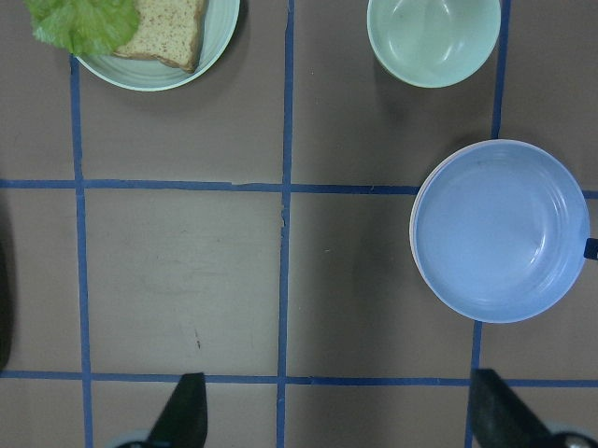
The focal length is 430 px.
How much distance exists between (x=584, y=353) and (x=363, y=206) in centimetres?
33.8

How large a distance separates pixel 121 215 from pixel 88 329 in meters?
0.150

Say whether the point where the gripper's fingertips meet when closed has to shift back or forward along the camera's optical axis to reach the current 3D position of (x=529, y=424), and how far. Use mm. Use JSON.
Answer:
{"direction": "back", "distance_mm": 49}

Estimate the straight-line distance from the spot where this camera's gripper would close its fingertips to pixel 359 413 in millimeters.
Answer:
432

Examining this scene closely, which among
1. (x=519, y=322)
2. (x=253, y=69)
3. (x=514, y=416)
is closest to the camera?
(x=514, y=416)

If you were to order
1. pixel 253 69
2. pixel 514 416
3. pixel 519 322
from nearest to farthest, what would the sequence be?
pixel 514 416
pixel 253 69
pixel 519 322

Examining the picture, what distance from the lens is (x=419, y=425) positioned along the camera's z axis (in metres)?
0.550

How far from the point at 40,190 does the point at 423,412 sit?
540 millimetres

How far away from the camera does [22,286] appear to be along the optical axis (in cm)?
52.1

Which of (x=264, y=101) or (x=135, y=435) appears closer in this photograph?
(x=264, y=101)

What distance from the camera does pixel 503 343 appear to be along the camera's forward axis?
538mm

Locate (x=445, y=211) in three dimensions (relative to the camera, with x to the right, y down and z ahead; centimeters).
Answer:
(16.7, -1.4, 50.8)

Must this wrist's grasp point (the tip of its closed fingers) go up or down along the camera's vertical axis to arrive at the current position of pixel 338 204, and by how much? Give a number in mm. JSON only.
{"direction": "up", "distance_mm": 80}

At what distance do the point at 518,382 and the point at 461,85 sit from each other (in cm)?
37.4

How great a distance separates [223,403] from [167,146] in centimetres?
32.4

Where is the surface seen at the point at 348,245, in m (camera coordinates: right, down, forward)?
(0.055, 0.026, 0.519)

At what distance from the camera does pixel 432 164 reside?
1.666 feet

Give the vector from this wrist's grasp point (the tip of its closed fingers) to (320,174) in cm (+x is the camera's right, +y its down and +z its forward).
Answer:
(0.8, -11.6, 34.7)

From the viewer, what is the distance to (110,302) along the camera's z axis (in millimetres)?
524

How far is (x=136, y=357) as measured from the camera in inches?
21.02

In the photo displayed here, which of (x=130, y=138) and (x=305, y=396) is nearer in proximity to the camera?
(x=130, y=138)

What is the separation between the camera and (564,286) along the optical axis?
0.498 meters

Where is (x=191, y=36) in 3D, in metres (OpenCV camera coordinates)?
(-0.117, -0.195, 0.452)

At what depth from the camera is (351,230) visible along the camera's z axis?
517 millimetres

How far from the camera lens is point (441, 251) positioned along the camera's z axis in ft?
1.683

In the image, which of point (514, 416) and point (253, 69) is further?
point (253, 69)

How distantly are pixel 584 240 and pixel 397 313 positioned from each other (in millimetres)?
227
